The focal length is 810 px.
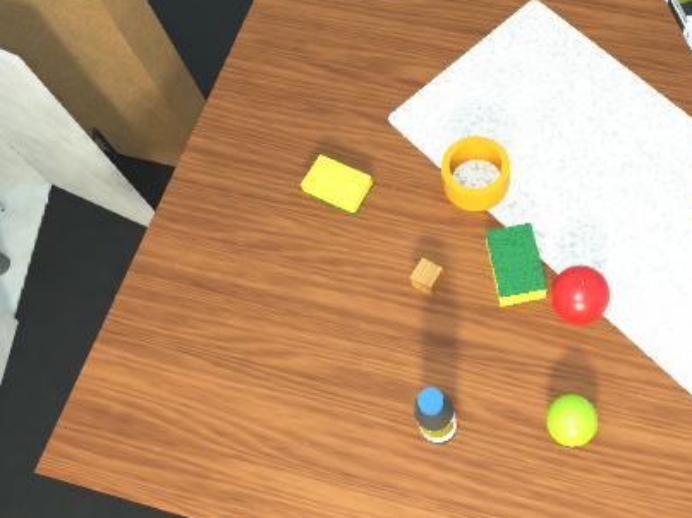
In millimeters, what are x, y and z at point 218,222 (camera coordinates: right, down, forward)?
(-185, -55, 1250)

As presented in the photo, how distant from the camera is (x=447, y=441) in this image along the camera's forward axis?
1053 mm

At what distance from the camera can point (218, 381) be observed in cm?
114.9

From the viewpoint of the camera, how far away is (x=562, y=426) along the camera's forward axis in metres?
0.983

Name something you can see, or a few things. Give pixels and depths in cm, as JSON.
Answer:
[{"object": "block", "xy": [426, 277], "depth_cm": 111.9}, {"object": "bottle", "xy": [435, 415], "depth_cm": 94.8}, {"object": "sponge", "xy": [337, 184], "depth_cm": 120.8}]

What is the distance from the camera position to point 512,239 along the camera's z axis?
43.78 inches

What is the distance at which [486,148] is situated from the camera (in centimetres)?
117.7

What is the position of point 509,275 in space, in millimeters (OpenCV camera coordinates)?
(223, 22, 1092)

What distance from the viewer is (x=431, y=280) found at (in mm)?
1115

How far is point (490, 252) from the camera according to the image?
3.644 feet

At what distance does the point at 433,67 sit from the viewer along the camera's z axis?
1.297 metres
